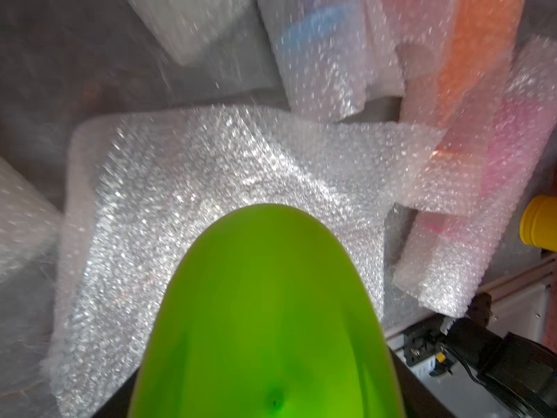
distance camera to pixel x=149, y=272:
235 mm
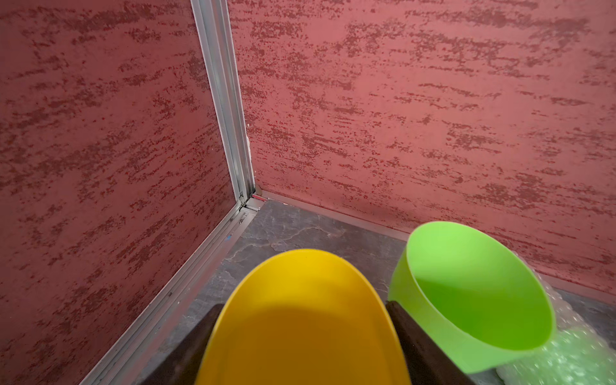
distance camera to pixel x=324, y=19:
259 mm
